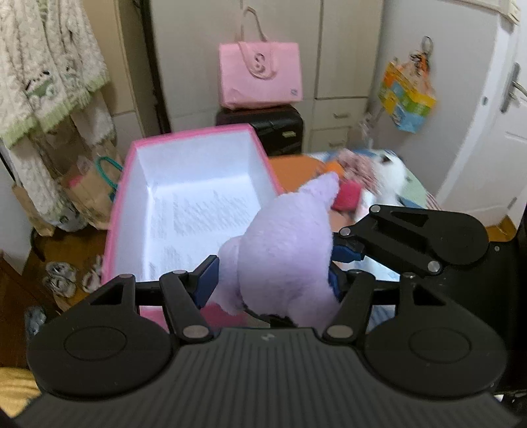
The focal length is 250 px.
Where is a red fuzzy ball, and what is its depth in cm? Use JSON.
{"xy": [346, 196], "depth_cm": 38.4}
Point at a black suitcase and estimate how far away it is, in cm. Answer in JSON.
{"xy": [273, 128], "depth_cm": 90.7}
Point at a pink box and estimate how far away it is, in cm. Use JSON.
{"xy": [128, 184], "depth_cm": 30.8}
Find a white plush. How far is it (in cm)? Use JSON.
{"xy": [392, 171], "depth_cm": 39.7}
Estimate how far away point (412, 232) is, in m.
0.139
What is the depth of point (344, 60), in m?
0.987
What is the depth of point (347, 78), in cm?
106.4
